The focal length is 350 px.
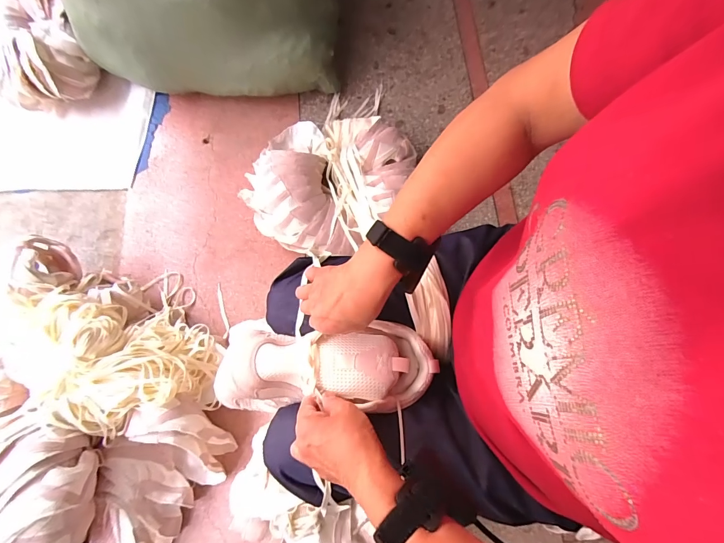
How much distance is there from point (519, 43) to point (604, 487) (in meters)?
1.343

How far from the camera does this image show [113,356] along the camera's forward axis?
2.268ft

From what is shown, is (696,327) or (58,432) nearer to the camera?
(696,327)

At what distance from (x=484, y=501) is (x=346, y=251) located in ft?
1.900

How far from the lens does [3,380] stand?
682 millimetres

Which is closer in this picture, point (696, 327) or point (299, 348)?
point (696, 327)

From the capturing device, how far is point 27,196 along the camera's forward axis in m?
1.027

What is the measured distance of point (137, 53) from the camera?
89.2cm

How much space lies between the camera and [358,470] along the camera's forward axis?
287mm

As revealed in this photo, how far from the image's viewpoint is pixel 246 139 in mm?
1049

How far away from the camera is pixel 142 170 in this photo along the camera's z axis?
1.031m

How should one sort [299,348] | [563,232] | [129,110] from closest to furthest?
[563,232] < [299,348] < [129,110]

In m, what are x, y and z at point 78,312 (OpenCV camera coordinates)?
(-0.586, 0.084, 0.721)

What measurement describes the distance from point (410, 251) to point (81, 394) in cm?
71.8

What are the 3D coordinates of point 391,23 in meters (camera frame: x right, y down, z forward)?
(0.098, -0.826, 1.162)

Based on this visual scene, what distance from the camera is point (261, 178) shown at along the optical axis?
0.845 m

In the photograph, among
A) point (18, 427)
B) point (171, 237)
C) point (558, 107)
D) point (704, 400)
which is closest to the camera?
point (704, 400)

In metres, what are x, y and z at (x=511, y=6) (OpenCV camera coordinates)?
(0.520, -0.919, 1.208)

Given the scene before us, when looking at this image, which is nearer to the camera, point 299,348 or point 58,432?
point 299,348

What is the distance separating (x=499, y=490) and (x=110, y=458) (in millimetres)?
728

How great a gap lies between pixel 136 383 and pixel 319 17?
1059 millimetres

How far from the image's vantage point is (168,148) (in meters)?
1.037

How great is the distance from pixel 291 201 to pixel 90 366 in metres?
0.518
